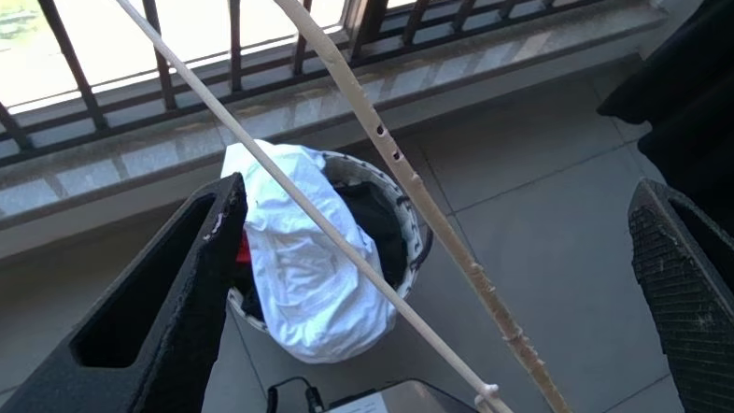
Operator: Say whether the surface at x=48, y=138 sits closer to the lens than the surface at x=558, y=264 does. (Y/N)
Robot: Y
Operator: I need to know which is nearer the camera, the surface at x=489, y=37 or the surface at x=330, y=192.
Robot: surface at x=330, y=192
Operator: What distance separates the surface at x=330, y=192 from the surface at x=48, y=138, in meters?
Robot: 0.51
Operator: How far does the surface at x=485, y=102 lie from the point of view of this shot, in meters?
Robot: 1.61
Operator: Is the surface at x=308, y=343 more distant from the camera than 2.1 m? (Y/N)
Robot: N
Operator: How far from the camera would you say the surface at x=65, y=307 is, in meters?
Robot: 1.29
